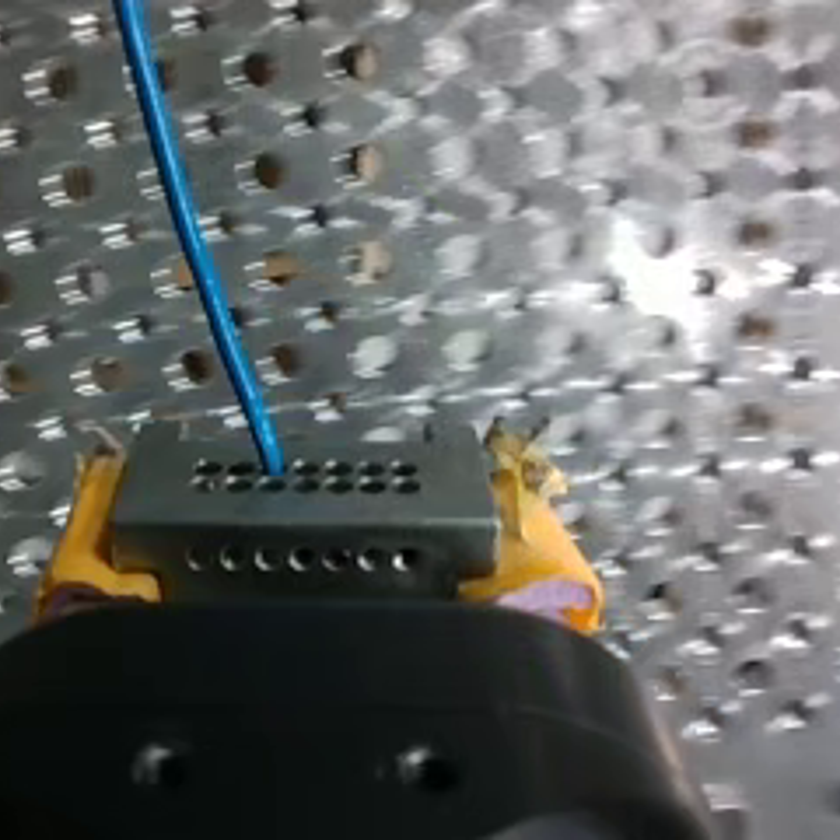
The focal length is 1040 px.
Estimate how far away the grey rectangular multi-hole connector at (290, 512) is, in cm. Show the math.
Actual size ≈ 4.3 cm
Edge pixels: (113, 512), (495, 512)
Size in the image = 495 - 113 = 382 px
Depth = focal length × actual size / size in the image = 1040 × 4.3 / 382 = 11.7 cm
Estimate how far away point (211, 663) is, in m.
0.082
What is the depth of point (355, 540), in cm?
11.6
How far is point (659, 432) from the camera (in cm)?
23.1
